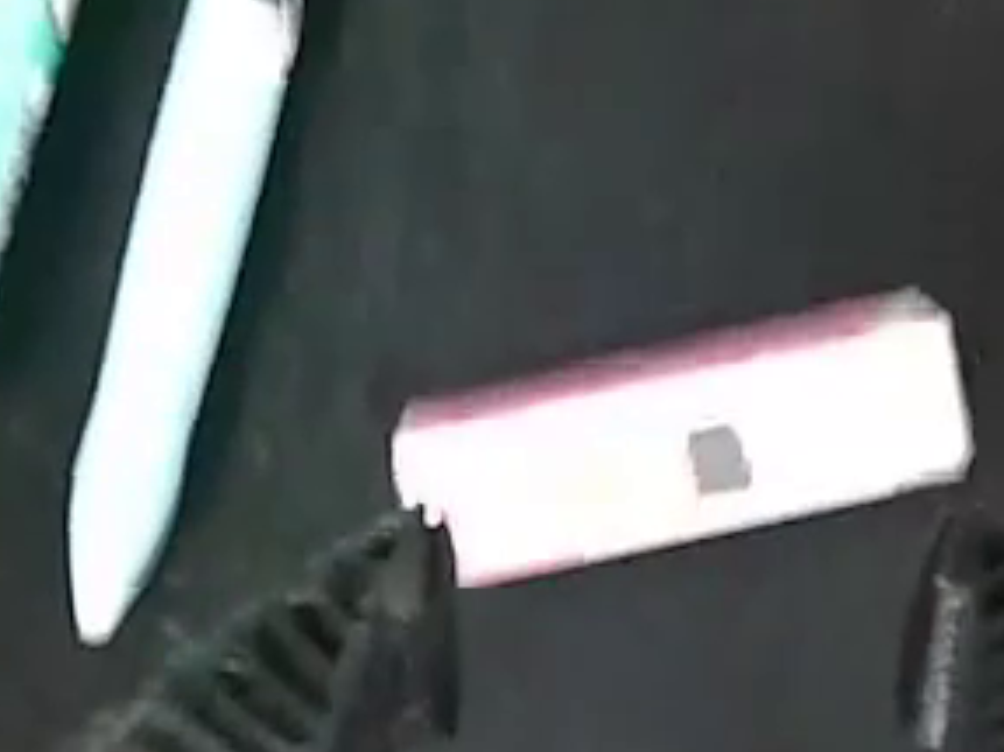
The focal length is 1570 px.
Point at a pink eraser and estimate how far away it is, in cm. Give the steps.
Pixel: (680, 438)
Endpoints: (660, 353), (702, 540)
Apparent size = √((702 - 660)² + (540 - 353)²) = 192 px
Actual size ≈ 2.0 cm
Depth = focal length · actual size / apparent size = 1570 · 2.0 / 192 = 16.4 cm
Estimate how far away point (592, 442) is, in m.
0.158
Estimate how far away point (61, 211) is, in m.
0.170
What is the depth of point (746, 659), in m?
0.181
